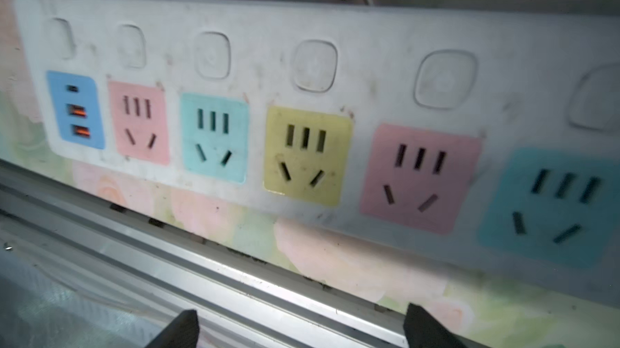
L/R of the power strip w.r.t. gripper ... Right
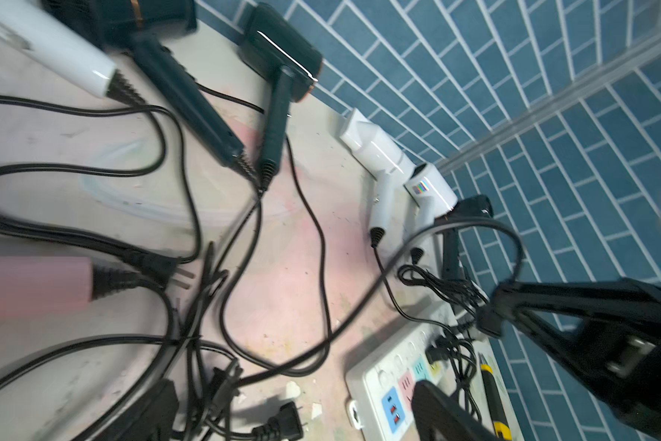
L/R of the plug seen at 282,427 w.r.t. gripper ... Left
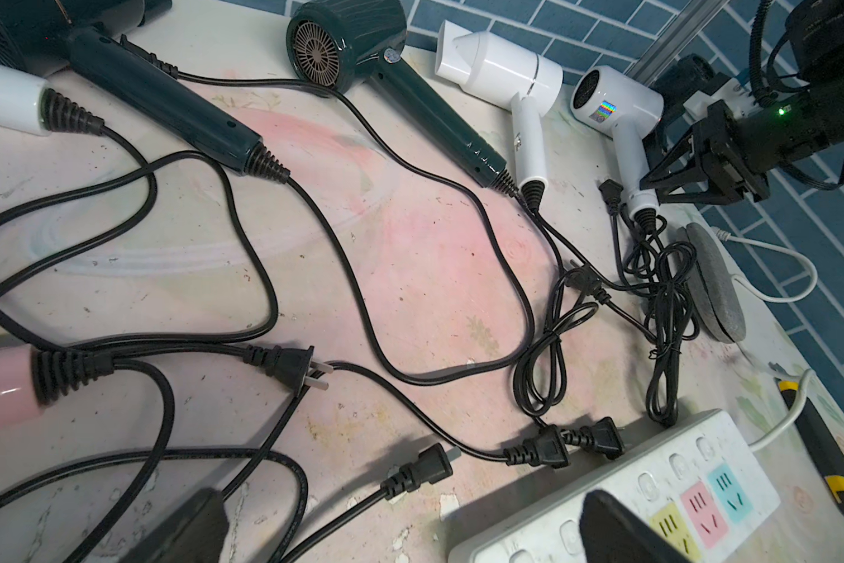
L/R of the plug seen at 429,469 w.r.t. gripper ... Right
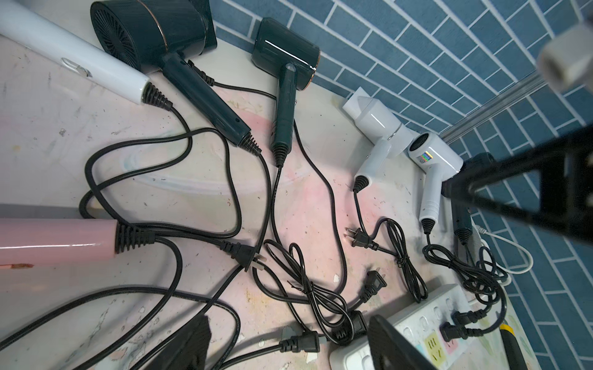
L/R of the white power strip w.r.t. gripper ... Right
